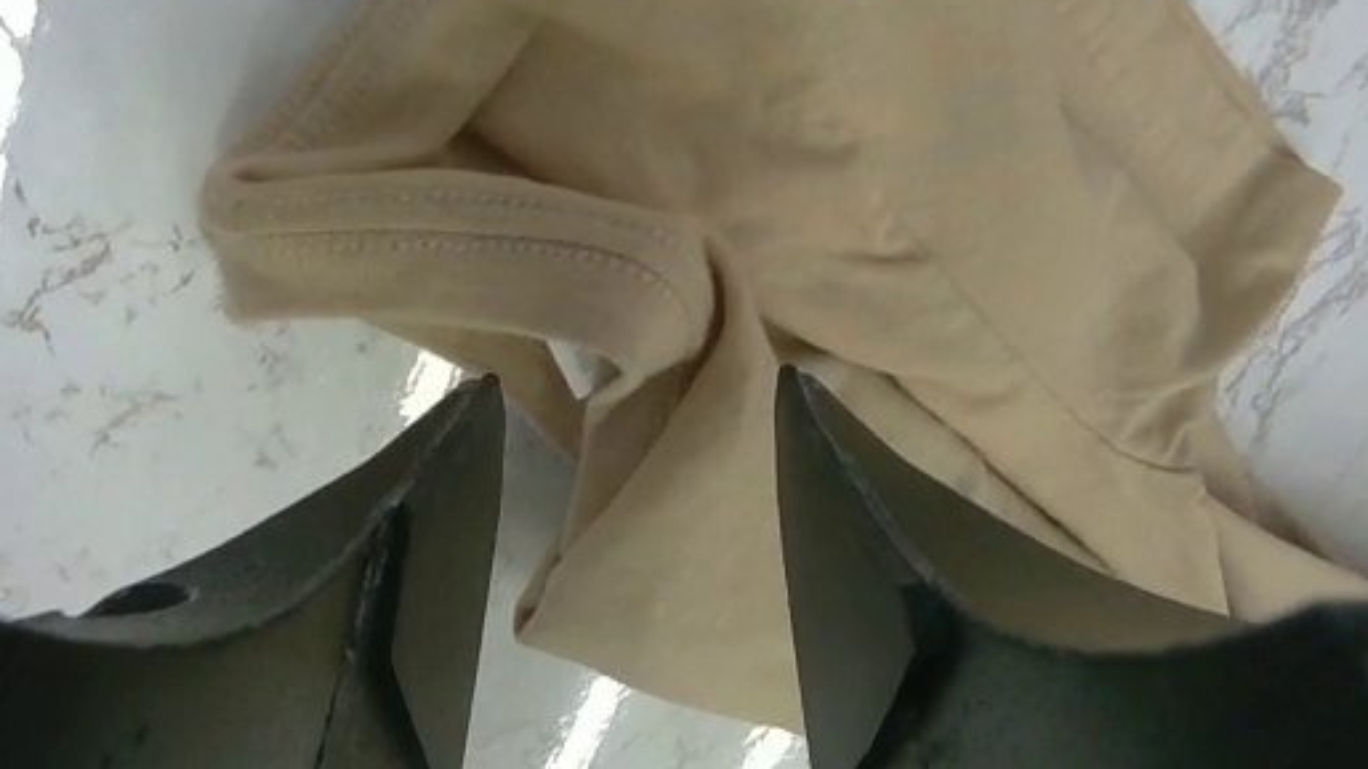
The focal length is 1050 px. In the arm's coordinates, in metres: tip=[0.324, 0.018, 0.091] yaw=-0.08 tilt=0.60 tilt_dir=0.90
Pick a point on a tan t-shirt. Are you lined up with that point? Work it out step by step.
Tan t-shirt: pixel (845, 155)
Going straight down, the gripper lands at: (571, 310)
Offset right in the image ≈ 0.072 m
Offset up in the image ≈ 0.010 m
Image right, in the arm's axes = (cos(yaw), sin(yaw)) = (cos(-0.08), sin(-0.08)) = (0.997, -0.080)
Image up, in the arm's axes = (-sin(yaw), cos(yaw)) = (0.080, 0.997)
Move = offset right × image right + offset up × image up = 0.072 × (0.997, -0.080) + 0.010 × (0.080, 0.997) = (0.073, 0.004) m
New position = tip + move = (0.324, 0.018) + (0.073, 0.004) = (0.397, 0.022) m
Length of the move = √(0.073² + 0.004²) = 0.073 m
Lined up (within 0.02 m)? 0.073 ≥ 0.02, so no
